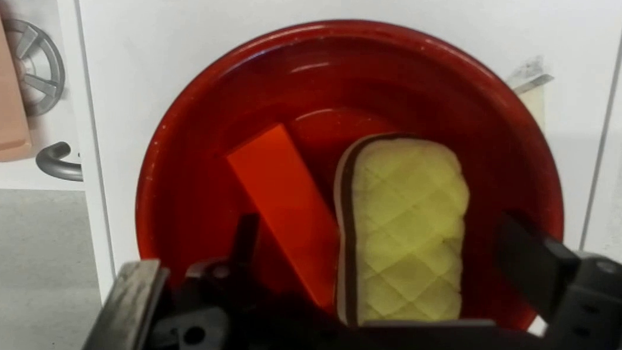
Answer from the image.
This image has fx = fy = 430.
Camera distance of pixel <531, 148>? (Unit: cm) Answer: 15.5 cm.
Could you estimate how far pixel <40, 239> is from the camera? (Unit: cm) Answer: 118.8 cm.
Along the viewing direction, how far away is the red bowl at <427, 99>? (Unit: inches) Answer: 6.9 in.
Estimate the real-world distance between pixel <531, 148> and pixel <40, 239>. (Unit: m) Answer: 1.340 m.
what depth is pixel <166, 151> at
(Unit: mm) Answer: 168 mm.
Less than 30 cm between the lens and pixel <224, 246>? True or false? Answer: True.
